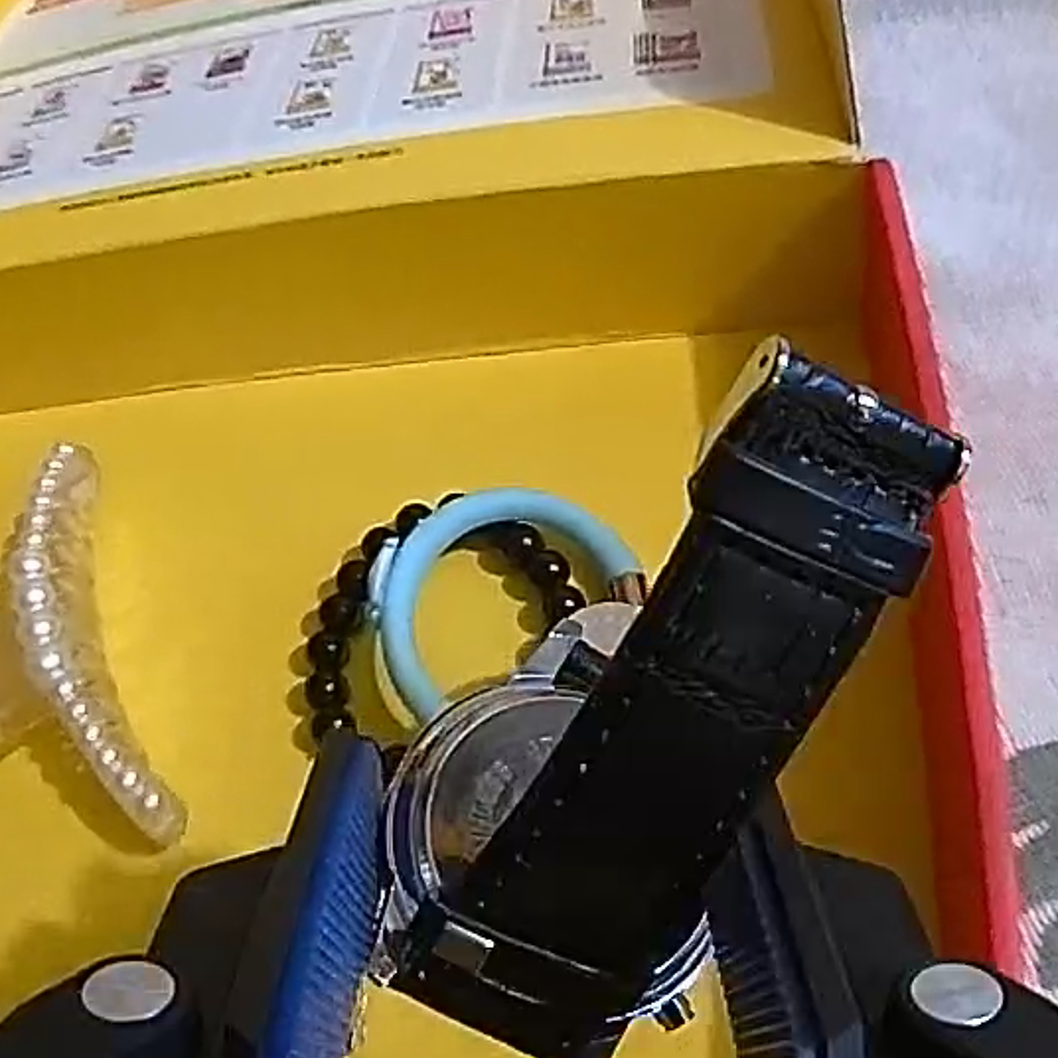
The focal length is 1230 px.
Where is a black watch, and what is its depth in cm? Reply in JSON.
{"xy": [812, 488], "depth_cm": 9.3}
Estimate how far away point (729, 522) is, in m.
0.094
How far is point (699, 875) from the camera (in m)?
0.100
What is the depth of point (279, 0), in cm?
37.9
